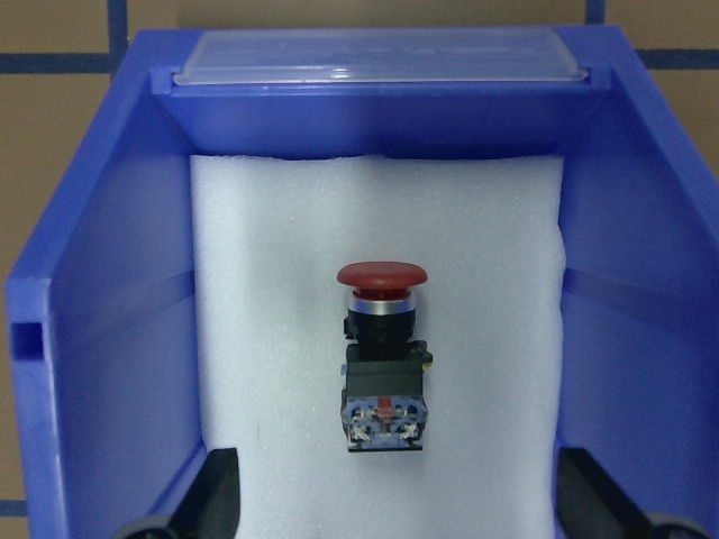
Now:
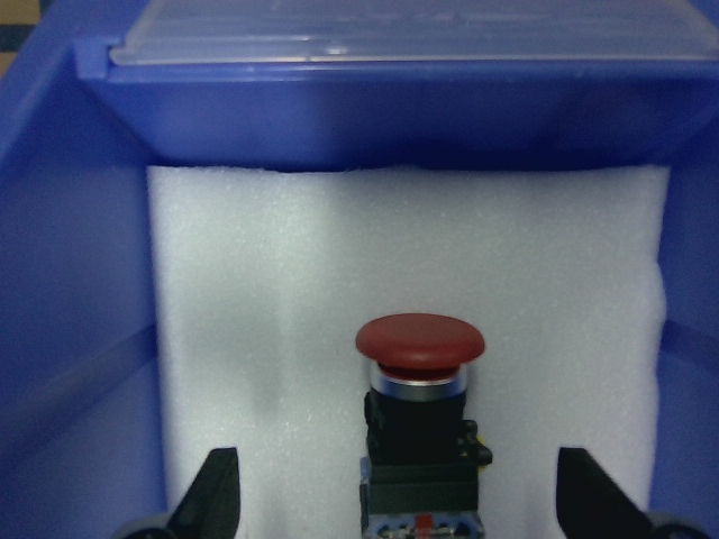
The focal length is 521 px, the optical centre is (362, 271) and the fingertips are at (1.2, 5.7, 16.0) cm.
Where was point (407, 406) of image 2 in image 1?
[372, 318]
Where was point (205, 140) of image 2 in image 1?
[232, 136]
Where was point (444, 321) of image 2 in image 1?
[401, 264]
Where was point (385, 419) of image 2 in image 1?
[358, 330]
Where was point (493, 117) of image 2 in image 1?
[432, 120]
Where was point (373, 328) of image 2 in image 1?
[349, 267]
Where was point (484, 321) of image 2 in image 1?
[433, 268]
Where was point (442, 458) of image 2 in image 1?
[397, 357]
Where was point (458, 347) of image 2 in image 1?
[407, 276]
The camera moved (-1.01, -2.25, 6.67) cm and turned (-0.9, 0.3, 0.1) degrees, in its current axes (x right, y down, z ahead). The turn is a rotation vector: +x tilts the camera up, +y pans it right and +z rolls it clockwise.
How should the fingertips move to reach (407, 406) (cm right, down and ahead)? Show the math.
Same point in image 1: (372, 318)
Lens distortion: small
With the camera's turn undone = (372, 318) rotated by (0.9, -0.3, -0.1) degrees = (369, 310)
Shift in y = 310 − 406 = -96 px
Pixels from centre = 310 − 271 = 39 px
Depth = (focal length × move down − pixels from centre × move ahead) ÷ shift = (521 × (-2.25) − 39 × 6.67) ÷ (-96) = (-1172.25 − 260.13) ÷ (-96) = -1432.38 ÷ (-96) = 14.9 cm
Right of the camera = (x − centre x) × depth ÷ focal length = (407 − 362) × 14.9 ÷ 521 = 1.3 cm
Down from the camera = (y − centre y) × depth ÷ focal length = (406 − 271) × 14.9 ÷ 521 = 3.9 cm
Offset = (right, down, depth) − fingertips = (1.3, 3.9, 14.9) − (1.2, 5.7, 16.0) = (0.1, -1.8, -1.1) cm
Would the fingertips close on that exact spot? no
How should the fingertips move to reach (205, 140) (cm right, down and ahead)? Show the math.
Same point in image 1: (232, 136)
Lens distortion: small
With the camera's turn undone = (232, 136) rotated by (0.9, -0.3, -0.1) degrees = (228, 127)
Shift in x = 228 − 205 = 23 px
Pixels from centre = 228 − 362 = -134 px
Depth = (focal length × move right − pixels from centre × move ahead) ÷ shift = (521 × (-1.01) − (-134) × 6.67) ÷ 23 = (-526.21 − (-893.78)) ÷ 23 = 367.57 ÷ 23 = 16.0 cm
Right of the camera = (x − centre x) × depth ÷ focal length = (205 − 362) × 16.0 ÷ 521 = -4.8 cm
Down from the camera = (y − centre y) × depth ÷ focal length = (140 − 271) × 16.0 ÷ 521 = -4.0 cm
Offset = (right, down, depth) − fingertips = (-4.8, -4.0, 16.0) − (1.2, 5.7, 16.0) = (-6.0, -9.7, 0.0) cm
Would the fingertips close on that exact spot? no
